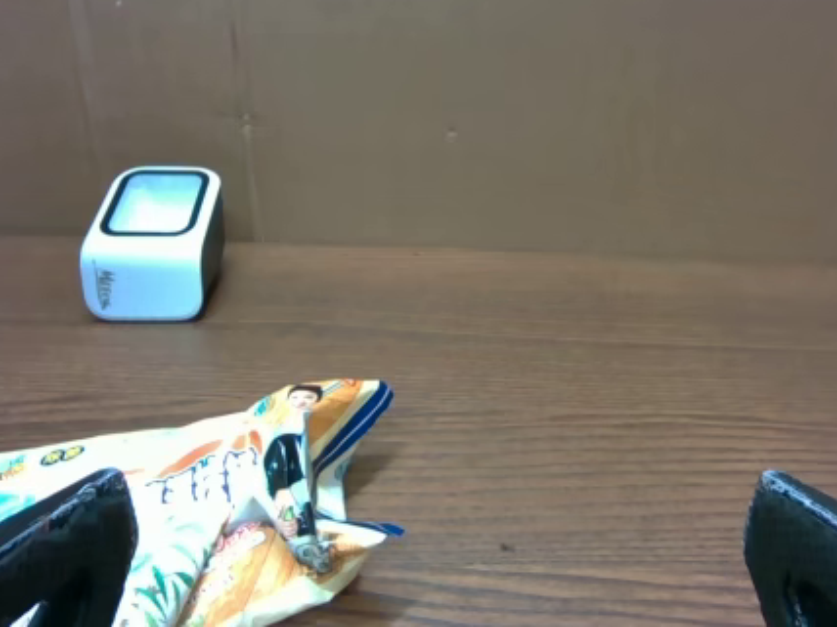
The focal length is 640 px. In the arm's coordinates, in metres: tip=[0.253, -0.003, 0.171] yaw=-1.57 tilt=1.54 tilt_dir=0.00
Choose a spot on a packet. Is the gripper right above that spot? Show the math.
Packet: at (253, 549)
Where the gripper would land: below the picture
Offset right in the picture ≈ -0.073 m
Offset up in the picture ≈ 0.115 m
Picture right, in the arm's axes = (cos(yaw), sin(yaw)) = (cos(-1.57), sin(-1.57)) = (0.001, -1.000)
Picture up, in the arm's axes = (-sin(yaw), cos(yaw)) = (1.000, 0.001)
Move = offset right * picture right + offset up * picture up = -0.073 * (0.001, -1.000) + 0.115 * (1.000, 0.001) = (0.115, 0.073) m
Goal = tip + move = (0.253, -0.003) + (0.115, 0.073) = (0.368, 0.070) m
Distance to move = sqrt(0.115^2 + 0.073^2) = 0.136 m
Lined up (within 0.02 m)? 0.136 >= 0.02, so no
